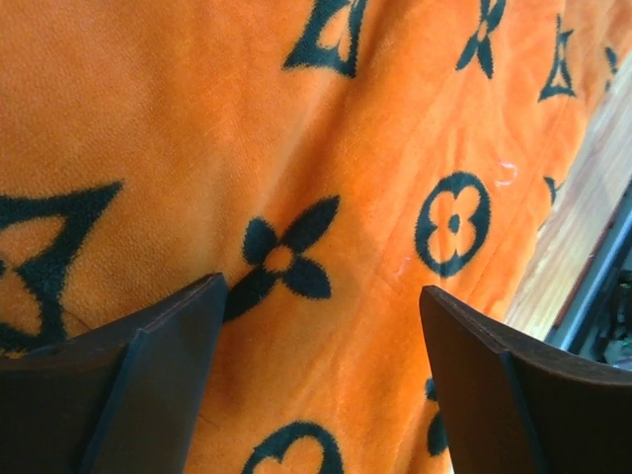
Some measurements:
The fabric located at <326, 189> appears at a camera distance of 14.6 cm.
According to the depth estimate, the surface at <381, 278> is 17.4 cm from the camera.
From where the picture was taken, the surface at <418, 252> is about 18.5 cm away.
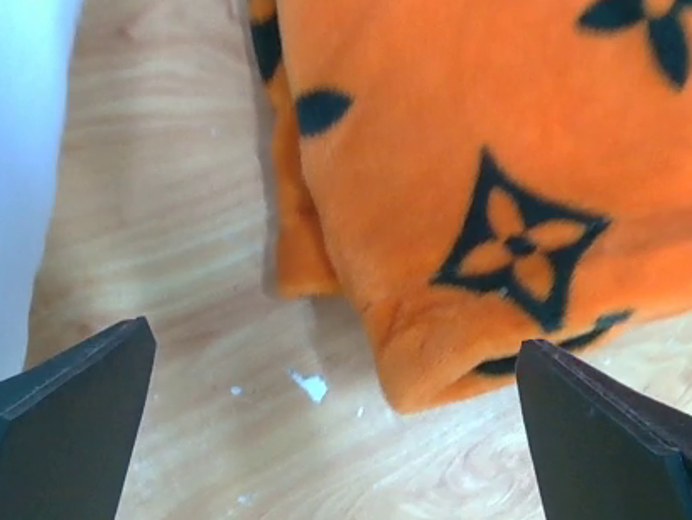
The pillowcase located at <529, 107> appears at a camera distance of 22.0 cm.
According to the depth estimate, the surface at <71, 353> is 12.0 cm from the camera.
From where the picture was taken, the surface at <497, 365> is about 22.6 cm away.
